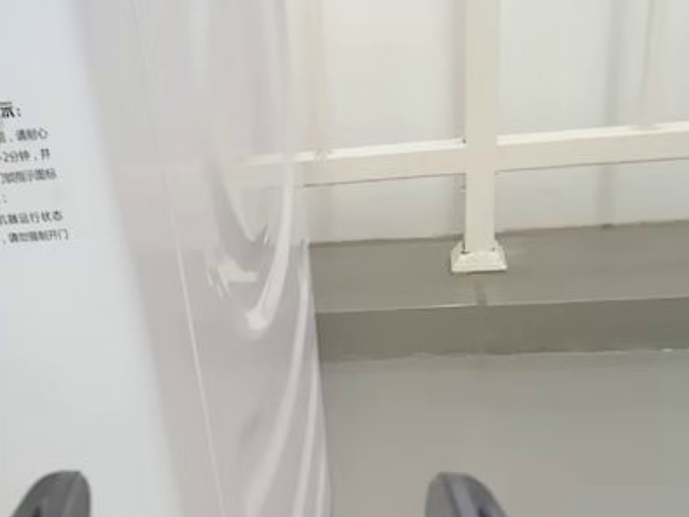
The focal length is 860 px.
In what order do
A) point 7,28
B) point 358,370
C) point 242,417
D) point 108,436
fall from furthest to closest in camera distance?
1. point 358,370
2. point 242,417
3. point 108,436
4. point 7,28

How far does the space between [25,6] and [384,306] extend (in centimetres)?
96.3

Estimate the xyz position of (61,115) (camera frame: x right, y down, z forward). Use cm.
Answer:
(-9.0, -4.6, 27.6)

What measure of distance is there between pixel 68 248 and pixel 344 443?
760 millimetres

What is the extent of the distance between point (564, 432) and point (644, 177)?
0.52 m

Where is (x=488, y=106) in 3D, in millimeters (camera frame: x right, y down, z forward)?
(187, -197, 1243)

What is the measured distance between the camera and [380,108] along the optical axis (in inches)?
51.92

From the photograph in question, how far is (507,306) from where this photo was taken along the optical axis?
46.50 inches

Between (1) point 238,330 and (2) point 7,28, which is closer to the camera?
(2) point 7,28

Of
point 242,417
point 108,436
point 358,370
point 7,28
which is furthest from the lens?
point 358,370

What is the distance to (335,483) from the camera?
93.4cm

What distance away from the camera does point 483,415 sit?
1055 mm

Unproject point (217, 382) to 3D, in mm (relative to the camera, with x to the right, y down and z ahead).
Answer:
(-60, 58, 400)

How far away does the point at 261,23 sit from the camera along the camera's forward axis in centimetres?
57.9

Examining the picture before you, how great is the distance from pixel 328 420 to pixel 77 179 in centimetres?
81.4

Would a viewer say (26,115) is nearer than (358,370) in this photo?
Yes

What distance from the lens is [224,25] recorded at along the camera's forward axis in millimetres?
465

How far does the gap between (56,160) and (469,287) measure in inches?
39.13

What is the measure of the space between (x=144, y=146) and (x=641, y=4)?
108.4 centimetres

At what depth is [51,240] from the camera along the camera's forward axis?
29.1 centimetres

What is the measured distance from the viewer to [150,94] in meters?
0.32

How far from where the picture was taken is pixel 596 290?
3.915 ft

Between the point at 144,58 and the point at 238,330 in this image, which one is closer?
the point at 144,58
